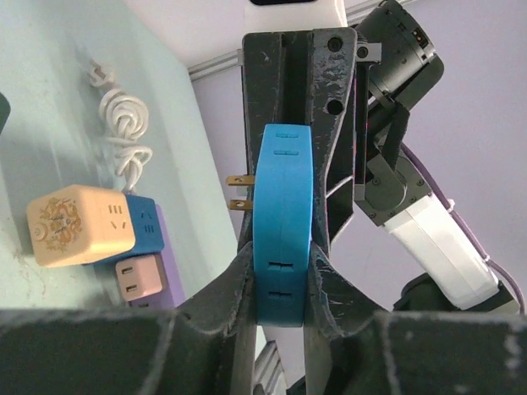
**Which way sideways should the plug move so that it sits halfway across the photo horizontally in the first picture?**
right

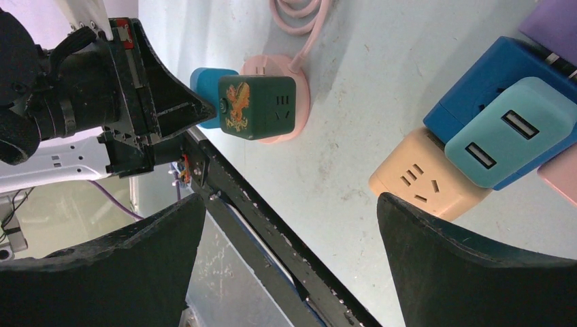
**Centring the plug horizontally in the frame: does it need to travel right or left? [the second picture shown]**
left

